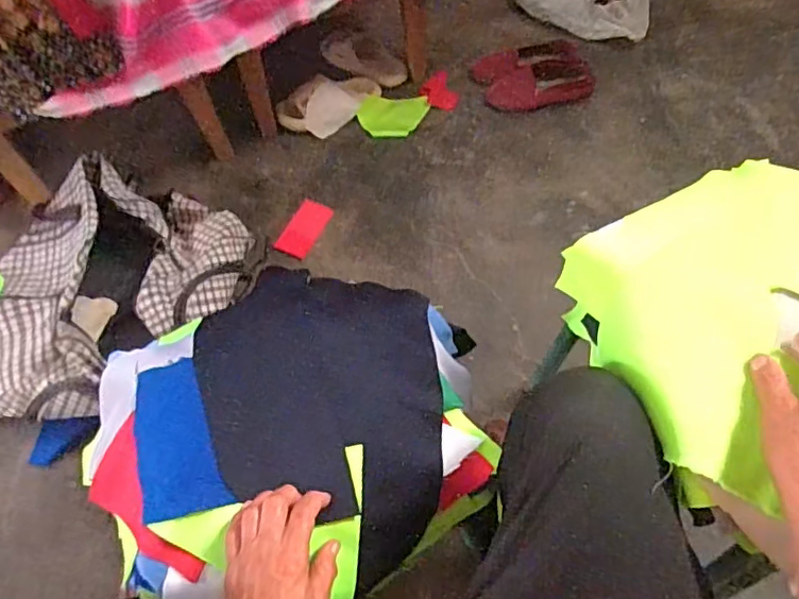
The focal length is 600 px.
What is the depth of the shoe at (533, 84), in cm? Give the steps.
Edge pixels: (484, 98), (593, 76)
True size across the view ~ 23.4 cm
Size in pixels = sqrt((593 - 484)**2 + (98 - 76)**2) = 111 px
Depth = focal length * true size / size in pixels = 600 * 23.4 / 111 = 126.5 cm
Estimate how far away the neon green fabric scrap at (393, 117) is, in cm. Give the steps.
Edge pixels: (356, 111), (429, 111)
True size across the view ~ 15.0 cm
Size in pixels = 429 - 356 = 73 px
Depth = focal length * true size / size in pixels = 600 * 15.0 / 73 = 123.3 cm
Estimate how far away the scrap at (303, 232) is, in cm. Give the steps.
Edge pixels: (320, 203), (286, 254)
True size across the view ~ 11.7 cm
Size in pixels = sqrt((320 - 286)**2 + (254 - 203)**2) = 61 px
Depth = focal length * true size / size in pixels = 600 * 11.7 / 61 = 115.1 cm
